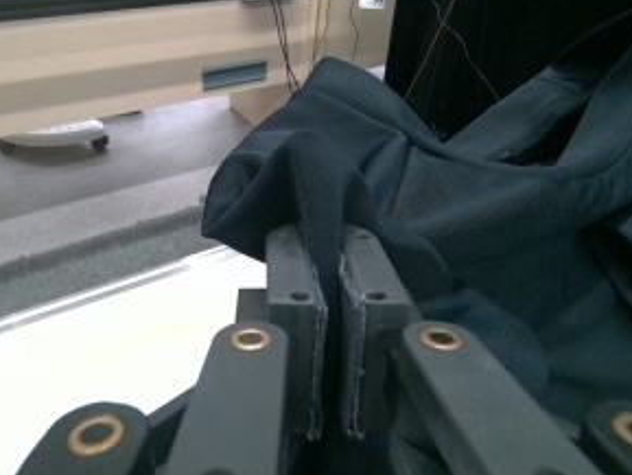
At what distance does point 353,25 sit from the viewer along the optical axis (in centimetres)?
144.1

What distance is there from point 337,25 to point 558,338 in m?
1.42

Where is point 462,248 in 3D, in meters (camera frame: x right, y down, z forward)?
(0.052, 0.004, 0.176)

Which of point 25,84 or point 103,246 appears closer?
point 25,84

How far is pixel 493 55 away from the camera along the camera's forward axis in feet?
4.26

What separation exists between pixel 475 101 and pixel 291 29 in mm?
571

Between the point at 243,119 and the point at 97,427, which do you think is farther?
the point at 243,119

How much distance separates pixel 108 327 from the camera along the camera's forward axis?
0.38 metres

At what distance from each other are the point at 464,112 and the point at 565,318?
1.31 meters

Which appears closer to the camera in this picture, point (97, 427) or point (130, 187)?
point (97, 427)

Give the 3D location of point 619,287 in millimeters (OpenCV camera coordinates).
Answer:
(119, 20, 199)

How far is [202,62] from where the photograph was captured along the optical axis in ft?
4.32

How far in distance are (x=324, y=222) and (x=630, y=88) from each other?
0.16m

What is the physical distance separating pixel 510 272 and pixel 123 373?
0.27 metres

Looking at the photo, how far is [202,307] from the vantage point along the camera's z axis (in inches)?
15.89

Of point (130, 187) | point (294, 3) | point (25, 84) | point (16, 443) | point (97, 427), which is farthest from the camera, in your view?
point (130, 187)

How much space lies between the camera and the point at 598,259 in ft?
0.66

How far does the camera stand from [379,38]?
1480 mm

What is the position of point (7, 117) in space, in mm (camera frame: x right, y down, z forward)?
(-767, -300, 1103)

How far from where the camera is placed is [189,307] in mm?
402

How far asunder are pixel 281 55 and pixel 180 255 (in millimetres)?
678

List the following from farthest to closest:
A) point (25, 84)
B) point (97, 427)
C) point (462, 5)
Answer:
1. point (462, 5)
2. point (25, 84)
3. point (97, 427)

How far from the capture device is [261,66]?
142.6 centimetres
